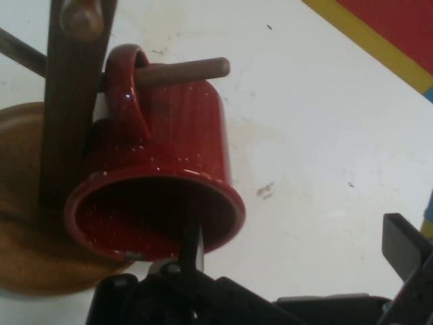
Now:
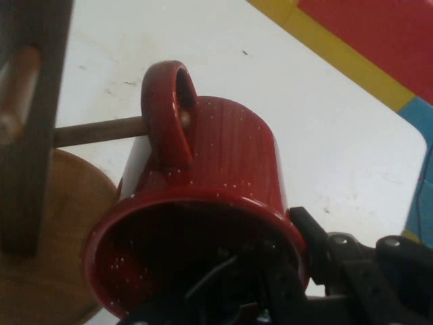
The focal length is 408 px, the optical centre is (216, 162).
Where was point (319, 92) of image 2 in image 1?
[344, 69]
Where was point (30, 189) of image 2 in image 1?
[72, 135]
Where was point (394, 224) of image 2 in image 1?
[417, 201]
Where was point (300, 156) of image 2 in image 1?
[325, 130]
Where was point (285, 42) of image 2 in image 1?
[311, 18]
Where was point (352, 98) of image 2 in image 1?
[377, 77]
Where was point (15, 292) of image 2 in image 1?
[49, 243]
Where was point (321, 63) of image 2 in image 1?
[346, 41]
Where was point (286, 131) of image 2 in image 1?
[311, 105]
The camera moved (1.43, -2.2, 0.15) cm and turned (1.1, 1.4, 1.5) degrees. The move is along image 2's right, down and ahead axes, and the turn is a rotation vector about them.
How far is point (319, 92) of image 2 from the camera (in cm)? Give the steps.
In image 1: (344, 69)
Lens distortion: small
With the camera's turn undone = (344, 69) rotated by (-1.1, -1.4, -1.5) degrees = (330, 75)
Shift in y = 75 - 92 = -17 px
Pixels from centre = 75 - 162 = -87 px
Depth = (focal length × move down - pixels from centre × move ahead) / shift = (408 × (-2.2) - (-87) × 0.15) / (-17) = (-897.6 - (-13.05)) / (-17) = -884.55 / (-17) = 52.0 cm
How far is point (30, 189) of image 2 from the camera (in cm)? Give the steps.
In image 1: (72, 135)
Lens distortion: small
With the camera's turn undone = (72, 135) rotated by (-1.1, -1.4, -1.5) degrees = (60, 147)
Shift in y = 147 - 189 = -42 px
Pixels from centre = 147 - 162 = -15 px
Depth = (focal length × move down - pixels from centre × move ahead) / shift = (408 × (-2.2) - (-15) × 0.15) / (-42) = (-897.6 - (-2.25)) / (-42) = -895.35 / (-42) = 21.3 cm
